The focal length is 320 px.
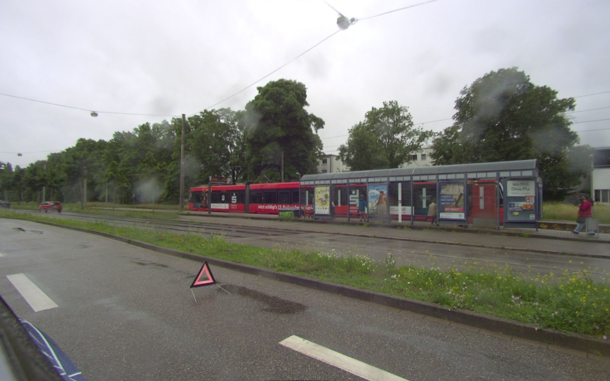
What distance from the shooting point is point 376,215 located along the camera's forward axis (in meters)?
17.9

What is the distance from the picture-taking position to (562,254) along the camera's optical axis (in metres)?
9.92

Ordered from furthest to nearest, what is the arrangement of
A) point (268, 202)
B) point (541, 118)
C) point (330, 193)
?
point (541, 118)
point (268, 202)
point (330, 193)

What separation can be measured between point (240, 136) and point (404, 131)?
34.6 m

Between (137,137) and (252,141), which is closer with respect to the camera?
(252,141)

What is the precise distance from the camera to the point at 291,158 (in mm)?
47446

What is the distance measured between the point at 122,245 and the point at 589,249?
592 inches

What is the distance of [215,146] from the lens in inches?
2419

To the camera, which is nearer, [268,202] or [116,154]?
[268,202]

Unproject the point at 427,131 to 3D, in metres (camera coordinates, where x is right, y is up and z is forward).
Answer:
(25.82, 11.40, 64.42)

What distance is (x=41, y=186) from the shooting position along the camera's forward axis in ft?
188

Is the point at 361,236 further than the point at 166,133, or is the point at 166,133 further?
the point at 166,133

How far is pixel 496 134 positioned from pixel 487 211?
30946 mm

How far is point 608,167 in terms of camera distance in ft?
135

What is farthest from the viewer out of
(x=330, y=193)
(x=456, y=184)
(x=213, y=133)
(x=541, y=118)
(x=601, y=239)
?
(x=213, y=133)

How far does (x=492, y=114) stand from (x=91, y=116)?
43674mm

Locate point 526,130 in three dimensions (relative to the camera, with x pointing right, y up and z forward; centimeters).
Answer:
(2762, 694, 3863)

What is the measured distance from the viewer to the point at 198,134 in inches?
2001

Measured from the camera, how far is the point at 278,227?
764 inches

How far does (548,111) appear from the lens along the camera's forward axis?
39.0m

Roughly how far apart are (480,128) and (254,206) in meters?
31.3

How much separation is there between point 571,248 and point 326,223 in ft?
38.7

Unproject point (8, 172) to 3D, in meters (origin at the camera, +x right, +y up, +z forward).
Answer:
(-66.54, 3.81, 72.36)
